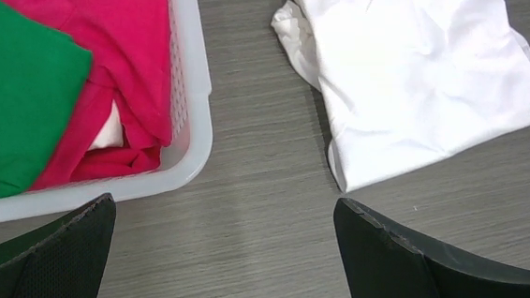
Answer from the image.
### If this photo were rotated 360 degrees, which side would the white basket near (185, 156) be on, right or left?
left

### After a horizontal flip (left swapped with right), which half of the image would the part of the white basket near (185, 156) be in, right or left?
right

